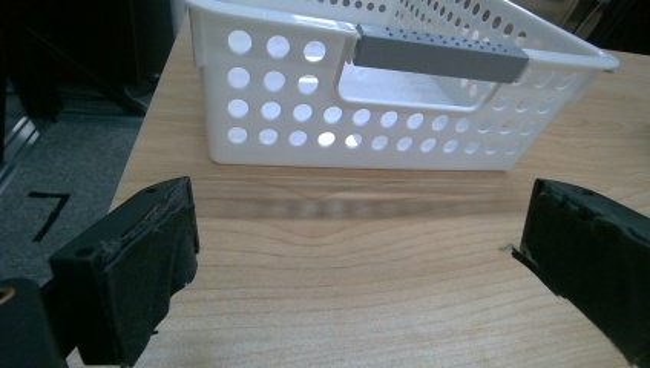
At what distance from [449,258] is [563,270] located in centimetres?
8.4

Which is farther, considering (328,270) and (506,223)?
(506,223)

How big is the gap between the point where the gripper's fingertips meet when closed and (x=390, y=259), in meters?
0.05

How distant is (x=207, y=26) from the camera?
0.12 metres

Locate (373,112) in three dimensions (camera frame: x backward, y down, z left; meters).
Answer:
(-0.165, -0.035, -0.024)

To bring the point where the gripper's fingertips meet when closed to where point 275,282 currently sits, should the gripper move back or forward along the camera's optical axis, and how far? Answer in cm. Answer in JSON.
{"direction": "forward", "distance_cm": 2.0}

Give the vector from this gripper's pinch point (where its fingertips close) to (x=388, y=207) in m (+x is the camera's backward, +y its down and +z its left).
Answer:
(-0.063, 0.005, -0.024)

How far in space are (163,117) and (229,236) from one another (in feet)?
0.32

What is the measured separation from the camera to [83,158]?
1011mm

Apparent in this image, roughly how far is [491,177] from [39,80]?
4.278 ft

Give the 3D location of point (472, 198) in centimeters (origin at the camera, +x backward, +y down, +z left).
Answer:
(-19.6, 0.8, -8.7)

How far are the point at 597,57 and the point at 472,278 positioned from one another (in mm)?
127

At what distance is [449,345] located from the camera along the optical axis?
12.8 cm

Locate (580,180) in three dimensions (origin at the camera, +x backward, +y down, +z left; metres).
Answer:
(-0.236, -0.003, -0.182)

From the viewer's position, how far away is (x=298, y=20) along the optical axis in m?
0.12

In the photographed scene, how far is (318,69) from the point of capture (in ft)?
0.47

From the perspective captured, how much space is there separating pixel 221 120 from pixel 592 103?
1.298ft

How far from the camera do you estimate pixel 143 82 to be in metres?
1.26

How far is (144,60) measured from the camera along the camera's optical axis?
1207mm

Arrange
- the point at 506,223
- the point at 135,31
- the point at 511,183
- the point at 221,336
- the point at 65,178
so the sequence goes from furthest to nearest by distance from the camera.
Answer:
the point at 135,31 > the point at 65,178 > the point at 511,183 > the point at 506,223 > the point at 221,336

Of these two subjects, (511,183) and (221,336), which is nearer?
(221,336)

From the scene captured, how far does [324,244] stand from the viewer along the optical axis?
151mm

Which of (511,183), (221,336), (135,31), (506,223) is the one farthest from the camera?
(135,31)

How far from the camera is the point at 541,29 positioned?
204 mm

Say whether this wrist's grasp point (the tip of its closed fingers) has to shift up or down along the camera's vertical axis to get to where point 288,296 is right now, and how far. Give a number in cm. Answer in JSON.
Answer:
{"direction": "down", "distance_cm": 3.7}

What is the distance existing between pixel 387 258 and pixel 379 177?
0.184ft

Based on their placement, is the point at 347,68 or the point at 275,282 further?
the point at 347,68
